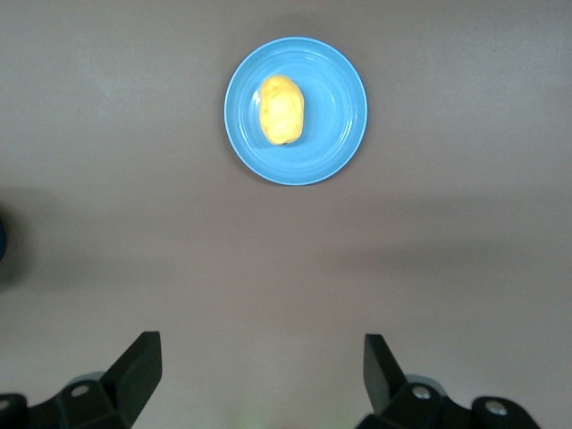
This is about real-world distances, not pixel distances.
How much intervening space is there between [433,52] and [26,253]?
699 mm

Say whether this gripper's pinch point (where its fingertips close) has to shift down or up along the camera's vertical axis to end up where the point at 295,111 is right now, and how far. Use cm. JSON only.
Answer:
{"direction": "up", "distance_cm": 19.8}

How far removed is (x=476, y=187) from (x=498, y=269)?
14.6 centimetres

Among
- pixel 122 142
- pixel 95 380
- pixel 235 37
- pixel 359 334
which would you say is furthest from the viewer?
pixel 359 334

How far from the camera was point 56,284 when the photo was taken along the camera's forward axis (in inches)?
22.39

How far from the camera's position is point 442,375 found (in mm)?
611

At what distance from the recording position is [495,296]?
22.64 inches

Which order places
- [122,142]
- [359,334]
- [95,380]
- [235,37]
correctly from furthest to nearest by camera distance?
[359,334] > [122,142] > [235,37] > [95,380]

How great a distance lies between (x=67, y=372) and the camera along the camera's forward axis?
60.9 cm

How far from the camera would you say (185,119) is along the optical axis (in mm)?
507

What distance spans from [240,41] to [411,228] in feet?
1.24

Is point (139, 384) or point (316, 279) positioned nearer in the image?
point (139, 384)

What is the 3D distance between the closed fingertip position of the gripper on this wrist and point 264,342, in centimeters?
46.0

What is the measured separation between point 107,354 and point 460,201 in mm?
645

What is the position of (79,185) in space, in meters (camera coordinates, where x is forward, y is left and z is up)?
(0.530, 0.321, 0.047)

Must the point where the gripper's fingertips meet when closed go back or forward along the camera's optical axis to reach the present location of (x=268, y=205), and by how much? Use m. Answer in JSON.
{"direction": "forward", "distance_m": 0.374}

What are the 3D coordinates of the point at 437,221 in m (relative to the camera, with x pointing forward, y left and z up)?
(0.544, -0.235, -0.008)

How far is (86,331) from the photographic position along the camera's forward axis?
1.934 ft

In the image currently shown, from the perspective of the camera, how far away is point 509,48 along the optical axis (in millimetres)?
484

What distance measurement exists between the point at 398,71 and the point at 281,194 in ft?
0.80

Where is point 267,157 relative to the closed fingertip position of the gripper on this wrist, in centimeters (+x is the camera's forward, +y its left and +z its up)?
(34.8, 2.0, 14.6)

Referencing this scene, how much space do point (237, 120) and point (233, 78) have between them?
0.185ft

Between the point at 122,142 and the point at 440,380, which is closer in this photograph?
the point at 122,142

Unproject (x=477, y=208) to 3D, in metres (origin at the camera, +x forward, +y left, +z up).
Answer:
(0.539, -0.297, 0.011)

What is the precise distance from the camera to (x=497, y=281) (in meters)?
0.57

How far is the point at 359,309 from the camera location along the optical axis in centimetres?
58.0
